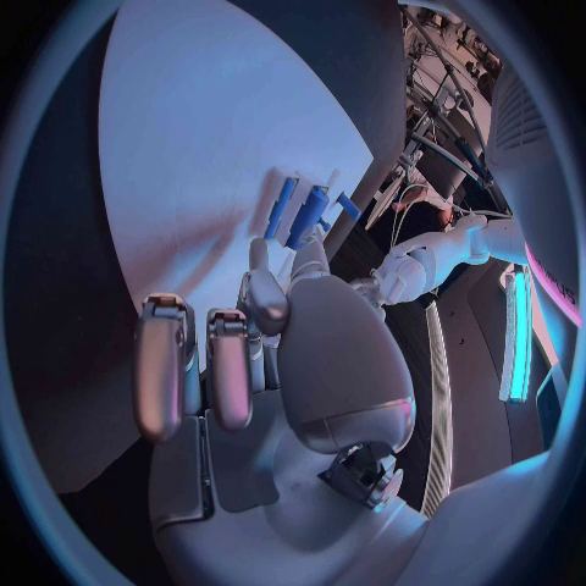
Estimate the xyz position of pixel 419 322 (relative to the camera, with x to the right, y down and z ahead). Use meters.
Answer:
(2.075, 0.392, 2.110)

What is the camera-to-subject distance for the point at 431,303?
2469mm

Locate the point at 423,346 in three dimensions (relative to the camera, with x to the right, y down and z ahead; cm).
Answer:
(193.8, 62.5, 185.7)

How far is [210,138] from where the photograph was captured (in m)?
0.064

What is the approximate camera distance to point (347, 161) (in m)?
0.199

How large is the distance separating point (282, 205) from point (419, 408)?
2.099 m

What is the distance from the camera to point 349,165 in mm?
211

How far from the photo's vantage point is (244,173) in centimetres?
9.7

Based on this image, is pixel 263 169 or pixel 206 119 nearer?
pixel 206 119

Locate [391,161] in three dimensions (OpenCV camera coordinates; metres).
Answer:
(0.346, -0.353, 0.424)

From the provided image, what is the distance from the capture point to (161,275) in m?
0.092

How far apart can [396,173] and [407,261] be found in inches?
55.82

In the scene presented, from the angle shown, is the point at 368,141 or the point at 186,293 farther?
the point at 368,141

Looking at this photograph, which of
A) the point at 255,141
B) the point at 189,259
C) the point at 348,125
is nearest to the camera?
the point at 255,141

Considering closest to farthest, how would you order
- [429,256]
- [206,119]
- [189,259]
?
[206,119] < [189,259] < [429,256]

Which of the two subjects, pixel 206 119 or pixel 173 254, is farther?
pixel 173 254

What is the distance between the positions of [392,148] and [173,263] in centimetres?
52.8

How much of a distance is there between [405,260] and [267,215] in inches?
12.53

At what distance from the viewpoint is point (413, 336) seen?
1.801 m

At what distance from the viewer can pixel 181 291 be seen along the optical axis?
0.117m

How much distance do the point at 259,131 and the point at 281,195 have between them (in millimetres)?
47

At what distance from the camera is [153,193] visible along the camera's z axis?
5.8 centimetres
